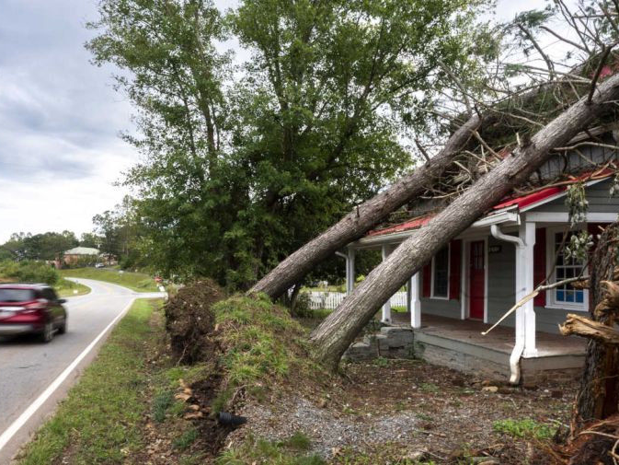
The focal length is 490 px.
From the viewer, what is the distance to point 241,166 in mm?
14229

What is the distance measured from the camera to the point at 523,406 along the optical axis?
256 inches

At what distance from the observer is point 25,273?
155 feet

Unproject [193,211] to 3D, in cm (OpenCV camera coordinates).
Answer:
(-328, -60, 1381)

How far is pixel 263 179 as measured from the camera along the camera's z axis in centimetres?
1358

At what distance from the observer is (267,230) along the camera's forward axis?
14447 millimetres

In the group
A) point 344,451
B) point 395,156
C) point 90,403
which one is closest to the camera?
point 344,451

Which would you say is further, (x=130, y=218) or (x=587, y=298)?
(x=130, y=218)

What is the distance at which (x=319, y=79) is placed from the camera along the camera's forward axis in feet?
50.9

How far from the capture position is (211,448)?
186 inches

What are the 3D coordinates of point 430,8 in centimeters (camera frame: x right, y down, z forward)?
(359, -662, 1459)

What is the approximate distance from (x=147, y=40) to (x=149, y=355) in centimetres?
993

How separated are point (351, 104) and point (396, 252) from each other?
8.06 m

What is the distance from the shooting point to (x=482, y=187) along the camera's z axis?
8931 millimetres

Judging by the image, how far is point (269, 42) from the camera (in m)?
14.9

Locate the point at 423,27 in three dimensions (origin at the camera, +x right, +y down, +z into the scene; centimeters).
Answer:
(342, -615, 1477)

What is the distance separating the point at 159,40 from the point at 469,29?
9.70 m

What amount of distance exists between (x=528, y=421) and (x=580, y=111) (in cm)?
608

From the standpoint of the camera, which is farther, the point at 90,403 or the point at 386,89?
the point at 386,89

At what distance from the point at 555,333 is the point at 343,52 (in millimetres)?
9779

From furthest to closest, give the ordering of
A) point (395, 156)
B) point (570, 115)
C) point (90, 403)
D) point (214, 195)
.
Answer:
point (395, 156) > point (214, 195) > point (570, 115) > point (90, 403)

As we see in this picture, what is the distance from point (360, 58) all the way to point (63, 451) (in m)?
13.1

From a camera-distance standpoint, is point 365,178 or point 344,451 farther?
point 365,178
